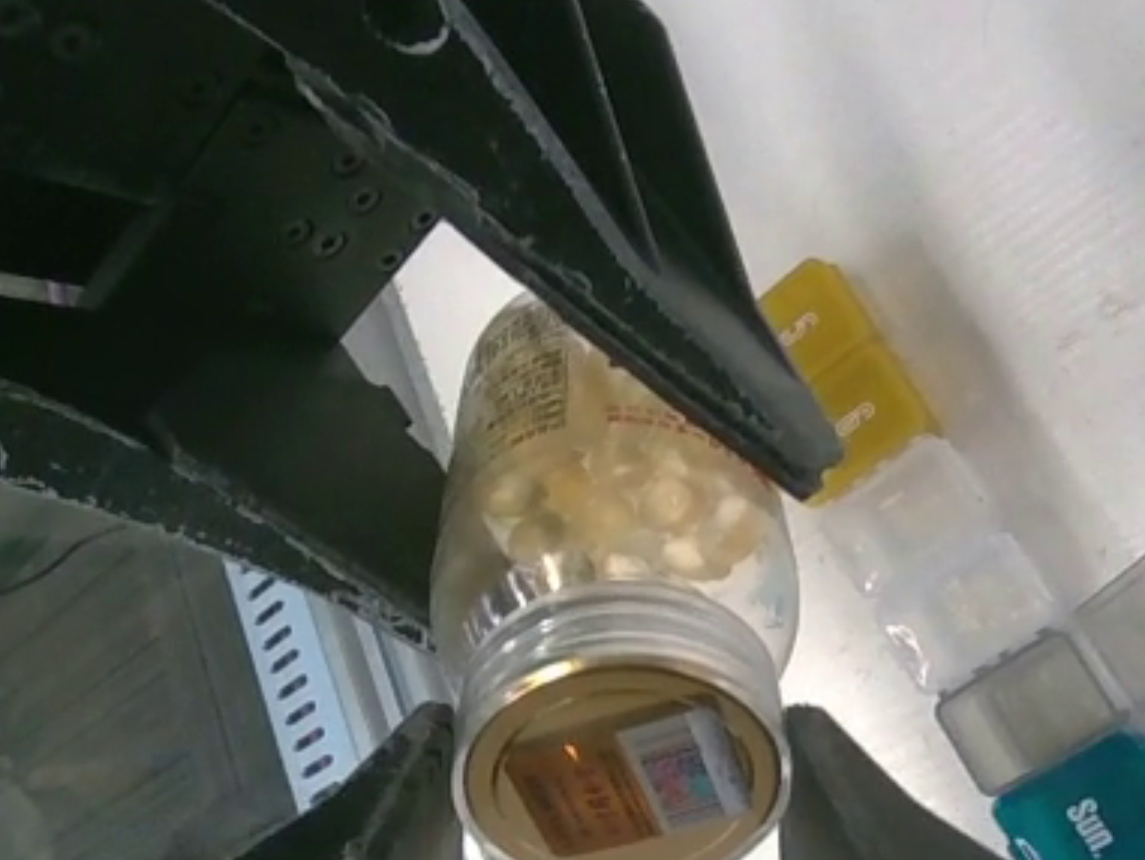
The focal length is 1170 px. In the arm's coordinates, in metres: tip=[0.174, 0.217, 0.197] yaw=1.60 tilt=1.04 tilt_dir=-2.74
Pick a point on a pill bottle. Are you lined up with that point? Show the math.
Pill bottle: at (617, 596)
Where the gripper would land if it went straight down: (979, 693)
Gap right in the image ~ 0.006 m (as if seen from straight overhead; perspective puts the point's pixel left of the landing spot)
Gap up in the image ~ 0.016 m
Image right, in the arm's axes = (cos(yaw), sin(yaw)) = (cos(1.60), sin(1.60)) = (-0.029, 1.000)
Image up, in the arm's axes = (-sin(yaw), cos(yaw)) = (-1.000, -0.029)
Move = gap right * image right + gap up * image up = 0.006 * (-0.029, 1.000) + 0.016 * (-1.000, -0.029) = (-0.016, 0.006) m
Goal = tip + move = (0.174, 0.217) + (-0.016, 0.006) = (0.158, 0.223) m
Distance to move = sqrt((-0.016)**2 + 0.006**2) = 0.017 m
Lined up (within 0.02 m)? 0.017 < 0.02, so yes
